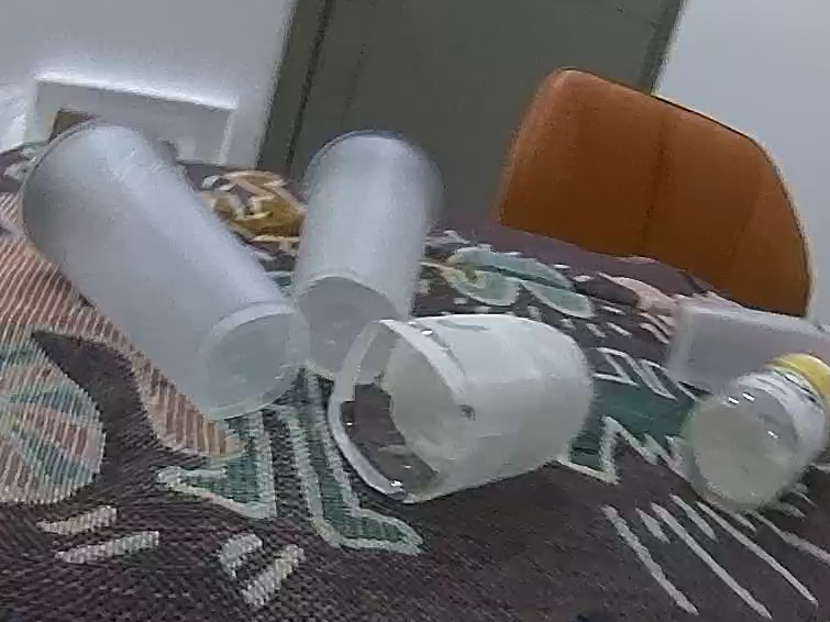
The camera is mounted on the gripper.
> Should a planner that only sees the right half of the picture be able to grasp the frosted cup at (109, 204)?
no
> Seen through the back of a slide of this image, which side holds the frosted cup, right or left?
right
